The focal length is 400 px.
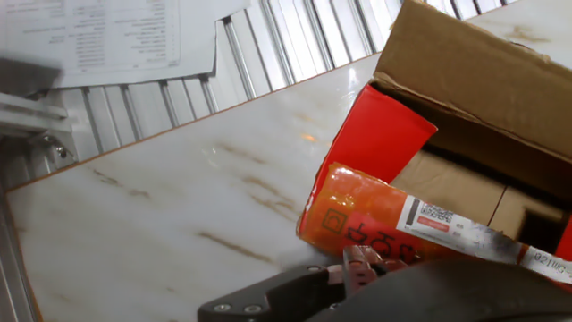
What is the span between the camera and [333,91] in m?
0.424

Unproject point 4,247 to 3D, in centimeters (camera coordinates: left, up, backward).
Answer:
(32.7, -9.6, -46.0)

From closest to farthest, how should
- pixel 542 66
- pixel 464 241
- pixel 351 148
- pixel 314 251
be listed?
pixel 542 66 → pixel 464 241 → pixel 351 148 → pixel 314 251

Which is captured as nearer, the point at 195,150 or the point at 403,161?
the point at 403,161

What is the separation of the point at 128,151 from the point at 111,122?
0.041 metres

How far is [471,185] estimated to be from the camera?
399 millimetres

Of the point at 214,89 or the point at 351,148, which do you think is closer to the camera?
the point at 351,148

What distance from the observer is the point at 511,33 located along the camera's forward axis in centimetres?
40.4

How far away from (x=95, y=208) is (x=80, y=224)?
0.024 meters

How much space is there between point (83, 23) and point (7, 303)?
0.329 meters

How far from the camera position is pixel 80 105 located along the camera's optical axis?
46.1 cm

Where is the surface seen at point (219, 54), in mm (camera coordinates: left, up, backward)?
(79, 119, -444)

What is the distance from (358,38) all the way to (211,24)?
0.160 meters

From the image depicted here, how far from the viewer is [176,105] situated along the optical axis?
447 mm

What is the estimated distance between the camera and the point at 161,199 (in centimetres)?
44.0

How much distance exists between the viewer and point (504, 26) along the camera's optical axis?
405 mm

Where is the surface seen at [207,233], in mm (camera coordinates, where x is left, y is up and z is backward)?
(90, -75, -433)

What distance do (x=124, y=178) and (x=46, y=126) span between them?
0.309 ft

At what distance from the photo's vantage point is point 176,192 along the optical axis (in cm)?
43.9

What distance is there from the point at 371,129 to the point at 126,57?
30.8 centimetres

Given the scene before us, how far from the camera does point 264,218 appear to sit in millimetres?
426

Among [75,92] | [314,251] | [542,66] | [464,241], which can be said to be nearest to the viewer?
[542,66]

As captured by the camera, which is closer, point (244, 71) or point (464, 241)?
point (464, 241)
